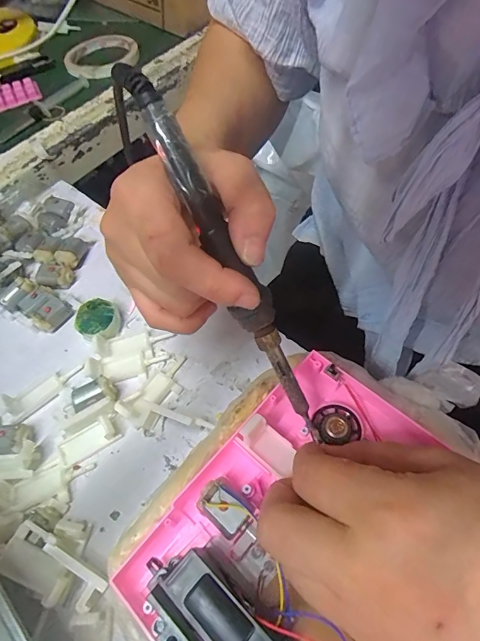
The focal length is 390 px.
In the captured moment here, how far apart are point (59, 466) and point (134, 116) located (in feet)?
1.35

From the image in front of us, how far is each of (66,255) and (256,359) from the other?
0.627 ft

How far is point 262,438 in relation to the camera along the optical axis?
0.22 meters

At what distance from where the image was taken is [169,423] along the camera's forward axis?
27.2 centimetres

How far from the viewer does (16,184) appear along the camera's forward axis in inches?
16.12

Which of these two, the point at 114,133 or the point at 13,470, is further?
the point at 114,133

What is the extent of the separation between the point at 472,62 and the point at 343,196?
0.11 meters

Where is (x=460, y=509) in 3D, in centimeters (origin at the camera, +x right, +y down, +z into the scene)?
(7.5, 6.5, 13.5)

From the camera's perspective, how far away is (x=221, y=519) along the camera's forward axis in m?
0.20

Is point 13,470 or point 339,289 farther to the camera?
point 339,289

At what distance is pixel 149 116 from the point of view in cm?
17.5

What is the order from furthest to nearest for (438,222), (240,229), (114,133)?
(114,133) → (438,222) → (240,229)

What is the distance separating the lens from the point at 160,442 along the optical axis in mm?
267

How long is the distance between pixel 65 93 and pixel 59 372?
0.39 m

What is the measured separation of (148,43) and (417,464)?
657 mm

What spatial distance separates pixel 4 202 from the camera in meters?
0.40

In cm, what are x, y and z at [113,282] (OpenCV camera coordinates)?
(-11.0, -3.3, 34.2)

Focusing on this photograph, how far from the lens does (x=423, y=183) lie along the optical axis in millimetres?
182

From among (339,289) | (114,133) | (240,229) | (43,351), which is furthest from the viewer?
(114,133)

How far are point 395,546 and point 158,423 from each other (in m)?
0.18

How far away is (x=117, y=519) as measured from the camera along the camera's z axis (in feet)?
0.80

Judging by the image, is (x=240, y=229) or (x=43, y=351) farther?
(x=43, y=351)

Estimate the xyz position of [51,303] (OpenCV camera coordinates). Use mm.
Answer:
(-154, -14, 320)
